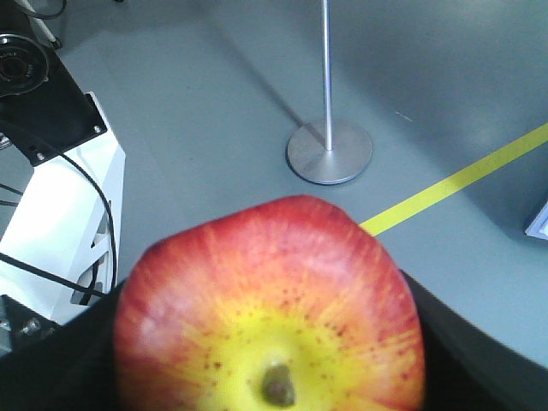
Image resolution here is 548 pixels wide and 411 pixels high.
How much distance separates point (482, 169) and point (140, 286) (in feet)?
4.632

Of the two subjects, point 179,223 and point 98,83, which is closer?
point 179,223

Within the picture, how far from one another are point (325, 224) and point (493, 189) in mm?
1347

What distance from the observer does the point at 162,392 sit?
3.14 inches

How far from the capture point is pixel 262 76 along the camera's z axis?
1.719m

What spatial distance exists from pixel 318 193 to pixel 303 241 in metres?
1.260

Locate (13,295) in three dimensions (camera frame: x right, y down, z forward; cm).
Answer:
(-26.4, 10.7, 43.3)

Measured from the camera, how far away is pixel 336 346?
0.275 feet

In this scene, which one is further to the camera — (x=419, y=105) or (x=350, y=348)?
(x=419, y=105)

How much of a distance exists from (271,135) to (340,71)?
422mm

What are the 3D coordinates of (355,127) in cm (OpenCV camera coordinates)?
(28.3, -21.8, 144.7)

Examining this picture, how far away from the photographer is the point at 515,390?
65 millimetres

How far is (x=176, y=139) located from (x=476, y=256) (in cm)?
106.0

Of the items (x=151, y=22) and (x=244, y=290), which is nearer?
(x=244, y=290)

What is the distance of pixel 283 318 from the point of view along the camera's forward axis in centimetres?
8.5

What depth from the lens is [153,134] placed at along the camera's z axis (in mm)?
1593

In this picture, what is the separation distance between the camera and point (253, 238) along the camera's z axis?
8.9cm

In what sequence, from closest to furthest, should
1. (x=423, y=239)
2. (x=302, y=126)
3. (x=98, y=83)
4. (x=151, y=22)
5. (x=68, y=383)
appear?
(x=68, y=383) → (x=423, y=239) → (x=302, y=126) → (x=98, y=83) → (x=151, y=22)

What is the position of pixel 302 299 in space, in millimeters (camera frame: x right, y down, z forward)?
(6, 22, 86)

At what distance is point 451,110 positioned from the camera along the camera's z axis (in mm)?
1482

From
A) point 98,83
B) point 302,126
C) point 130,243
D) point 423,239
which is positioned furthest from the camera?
point 98,83

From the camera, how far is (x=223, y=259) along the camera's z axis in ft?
0.286

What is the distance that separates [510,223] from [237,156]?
0.867 metres
